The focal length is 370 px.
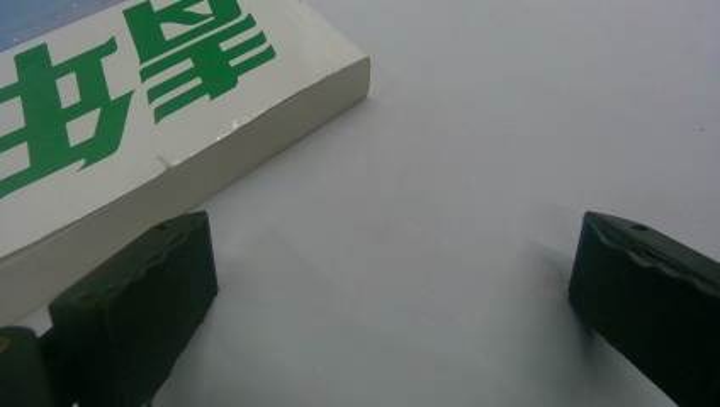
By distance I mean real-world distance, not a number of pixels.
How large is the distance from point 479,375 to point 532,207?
4.9 centimetres

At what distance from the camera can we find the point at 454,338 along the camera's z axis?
90 mm

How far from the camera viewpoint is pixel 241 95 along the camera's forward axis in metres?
0.10

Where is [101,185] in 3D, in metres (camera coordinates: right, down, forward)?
(-0.062, -0.004, 0.088)

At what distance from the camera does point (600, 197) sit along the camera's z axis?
108 mm

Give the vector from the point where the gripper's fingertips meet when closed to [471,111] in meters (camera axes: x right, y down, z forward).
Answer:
(0.029, -0.037, 0.011)

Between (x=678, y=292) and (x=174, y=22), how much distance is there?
5.69 inches

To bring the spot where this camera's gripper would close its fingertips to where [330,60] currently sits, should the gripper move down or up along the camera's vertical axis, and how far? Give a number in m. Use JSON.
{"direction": "up", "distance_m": 0.049}

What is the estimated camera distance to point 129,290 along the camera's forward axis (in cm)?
5.5

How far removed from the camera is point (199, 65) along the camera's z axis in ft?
0.35

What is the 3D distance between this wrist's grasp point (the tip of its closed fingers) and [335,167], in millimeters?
24

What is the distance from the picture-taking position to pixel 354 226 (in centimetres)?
10.4

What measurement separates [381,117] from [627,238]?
76mm

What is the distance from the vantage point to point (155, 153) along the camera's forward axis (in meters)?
0.09

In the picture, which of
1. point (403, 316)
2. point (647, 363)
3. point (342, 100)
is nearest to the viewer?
point (647, 363)

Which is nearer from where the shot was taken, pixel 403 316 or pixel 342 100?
pixel 403 316

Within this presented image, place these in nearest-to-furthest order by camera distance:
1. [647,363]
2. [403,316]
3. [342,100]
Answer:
[647,363] → [403,316] → [342,100]

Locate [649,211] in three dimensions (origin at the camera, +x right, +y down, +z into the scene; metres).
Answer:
(0.084, 0.002, 0.106)

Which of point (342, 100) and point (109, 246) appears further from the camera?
point (342, 100)

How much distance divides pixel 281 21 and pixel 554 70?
0.10 m

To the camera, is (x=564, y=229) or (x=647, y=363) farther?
(x=564, y=229)

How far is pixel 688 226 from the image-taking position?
0.341ft

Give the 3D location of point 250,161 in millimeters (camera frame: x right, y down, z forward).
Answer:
(-32, -12, 108)

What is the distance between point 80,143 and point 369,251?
8.0cm

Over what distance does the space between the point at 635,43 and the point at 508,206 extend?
92 millimetres

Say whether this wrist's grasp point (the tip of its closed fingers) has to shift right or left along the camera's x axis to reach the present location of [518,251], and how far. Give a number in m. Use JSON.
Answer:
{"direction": "right", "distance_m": 0.035}

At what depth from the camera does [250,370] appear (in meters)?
0.09
